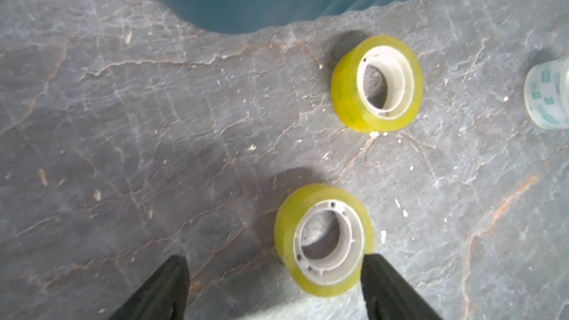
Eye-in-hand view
Query: Sliding the tape roll at pixel (x=328, y=276) straight sideways in the image until it meets the white roll at pixel (x=555, y=108), which direction would it travel: right or left?
Result: Right
Query: Would it be wrong to say the gripper is to the right of the white roll at pixel (x=555, y=108) in the wrist camera image?
Result: Yes
Query: If the photo were flipped upside down, which of the white roll at pixel (x=555, y=108) or the tape roll at pixel (x=328, y=276) would end up nearer the top edge?
Result: The tape roll
